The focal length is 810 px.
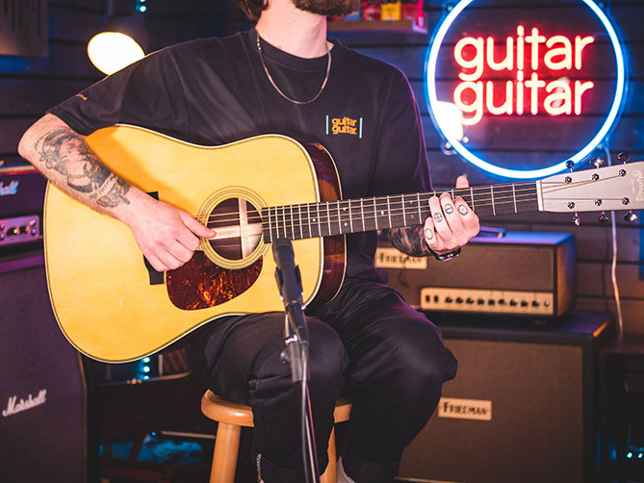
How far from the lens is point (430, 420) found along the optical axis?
2846 millimetres

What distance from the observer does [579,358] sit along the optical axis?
105 inches

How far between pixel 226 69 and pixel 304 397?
113cm

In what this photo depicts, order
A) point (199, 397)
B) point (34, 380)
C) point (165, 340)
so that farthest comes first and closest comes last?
point (199, 397) → point (34, 380) → point (165, 340)

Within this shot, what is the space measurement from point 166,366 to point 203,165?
4.30 ft

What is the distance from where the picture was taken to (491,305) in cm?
286

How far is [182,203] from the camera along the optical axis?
200cm

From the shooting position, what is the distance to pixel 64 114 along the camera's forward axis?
2.05 meters

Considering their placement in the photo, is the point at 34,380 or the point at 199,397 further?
the point at 199,397

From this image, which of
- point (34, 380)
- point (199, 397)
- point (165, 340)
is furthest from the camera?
point (199, 397)

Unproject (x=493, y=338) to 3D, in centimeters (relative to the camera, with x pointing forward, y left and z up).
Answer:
(277, -59, -33)

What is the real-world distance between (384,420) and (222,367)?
39 cm

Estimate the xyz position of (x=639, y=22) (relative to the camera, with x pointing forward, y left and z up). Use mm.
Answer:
(3066, -1207, 832)

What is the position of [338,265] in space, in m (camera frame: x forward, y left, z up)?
(1.94, -0.04, -0.06)

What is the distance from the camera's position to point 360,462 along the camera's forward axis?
1.87m

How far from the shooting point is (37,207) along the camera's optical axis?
2.44m

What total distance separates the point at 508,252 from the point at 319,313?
3.25 ft

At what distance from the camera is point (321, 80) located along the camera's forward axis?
2.23 meters

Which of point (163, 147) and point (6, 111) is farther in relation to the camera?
point (6, 111)

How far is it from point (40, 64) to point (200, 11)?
74 cm

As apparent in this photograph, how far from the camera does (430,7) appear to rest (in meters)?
3.34

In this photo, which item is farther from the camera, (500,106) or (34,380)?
(500,106)

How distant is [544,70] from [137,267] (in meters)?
1.86
